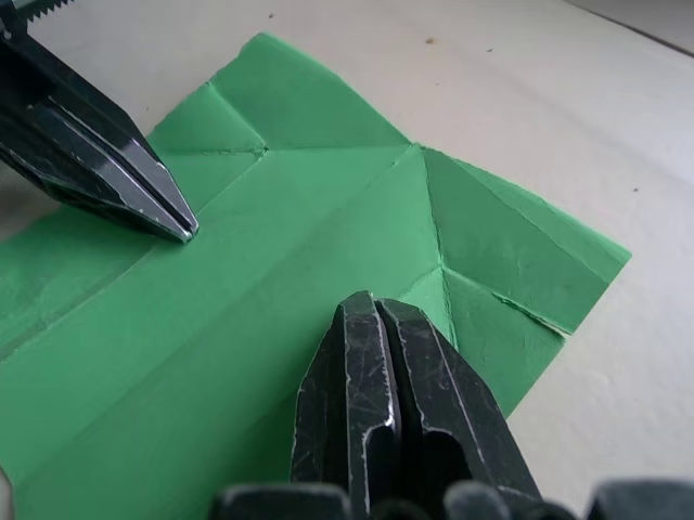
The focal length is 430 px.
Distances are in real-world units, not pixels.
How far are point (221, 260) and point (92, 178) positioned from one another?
4.3 centimetres

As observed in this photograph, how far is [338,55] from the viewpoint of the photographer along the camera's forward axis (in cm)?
16.7

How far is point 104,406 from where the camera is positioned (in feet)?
0.34

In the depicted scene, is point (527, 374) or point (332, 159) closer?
point (527, 374)

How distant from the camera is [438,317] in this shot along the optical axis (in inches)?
4.16

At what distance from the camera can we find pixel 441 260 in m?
0.12

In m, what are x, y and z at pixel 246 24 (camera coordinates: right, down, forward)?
(-0.044, -0.100, 0.181)

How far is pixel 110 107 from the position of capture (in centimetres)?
12.7

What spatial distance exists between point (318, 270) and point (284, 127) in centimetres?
6.0

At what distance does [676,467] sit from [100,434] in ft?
0.42

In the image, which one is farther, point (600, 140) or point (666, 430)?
point (600, 140)

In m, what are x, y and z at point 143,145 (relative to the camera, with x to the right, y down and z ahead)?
(-0.061, -0.033, 0.125)

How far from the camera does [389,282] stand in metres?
0.11

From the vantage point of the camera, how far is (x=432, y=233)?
120 millimetres

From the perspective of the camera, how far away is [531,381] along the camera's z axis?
9.8cm

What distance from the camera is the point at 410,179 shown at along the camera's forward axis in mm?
131

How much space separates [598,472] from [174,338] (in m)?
0.10

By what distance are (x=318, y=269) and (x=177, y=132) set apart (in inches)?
3.26

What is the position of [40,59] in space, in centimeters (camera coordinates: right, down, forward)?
(-8.8, -5.7, 12.0)

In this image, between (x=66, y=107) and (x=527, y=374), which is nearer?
(x=527, y=374)

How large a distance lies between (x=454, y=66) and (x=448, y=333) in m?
0.11
